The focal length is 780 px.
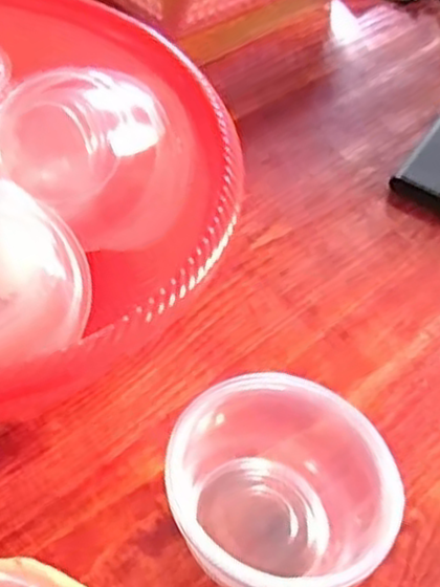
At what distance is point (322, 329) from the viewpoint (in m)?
0.549

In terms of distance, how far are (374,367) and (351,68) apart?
14.04 inches

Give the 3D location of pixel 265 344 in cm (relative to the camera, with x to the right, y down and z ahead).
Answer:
(3.0, 3.4, 53.5)

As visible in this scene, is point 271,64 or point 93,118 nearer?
point 93,118

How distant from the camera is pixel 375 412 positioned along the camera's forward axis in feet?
1.686

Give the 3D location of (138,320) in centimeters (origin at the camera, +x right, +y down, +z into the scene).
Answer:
(-4.0, 1.3, 37.9)

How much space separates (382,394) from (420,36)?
1.508ft

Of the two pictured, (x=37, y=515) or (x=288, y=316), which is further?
(x=288, y=316)

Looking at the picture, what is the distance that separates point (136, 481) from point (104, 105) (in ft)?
0.783

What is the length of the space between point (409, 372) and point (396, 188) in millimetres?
183

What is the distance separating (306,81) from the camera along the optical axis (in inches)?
29.45

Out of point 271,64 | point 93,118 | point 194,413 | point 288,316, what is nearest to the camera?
point 194,413

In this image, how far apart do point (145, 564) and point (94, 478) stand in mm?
58

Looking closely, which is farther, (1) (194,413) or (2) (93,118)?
(2) (93,118)

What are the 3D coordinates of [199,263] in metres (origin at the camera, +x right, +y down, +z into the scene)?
(-0.011, -0.016, 0.411)

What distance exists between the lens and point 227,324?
0.539 meters

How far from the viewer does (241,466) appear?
18.02 inches

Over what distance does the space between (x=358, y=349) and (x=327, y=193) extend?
154mm

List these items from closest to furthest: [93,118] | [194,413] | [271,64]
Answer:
[194,413] < [93,118] < [271,64]

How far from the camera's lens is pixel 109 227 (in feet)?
1.634

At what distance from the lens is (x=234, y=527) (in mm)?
438

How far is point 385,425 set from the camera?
0.509m

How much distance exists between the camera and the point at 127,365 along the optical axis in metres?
0.500
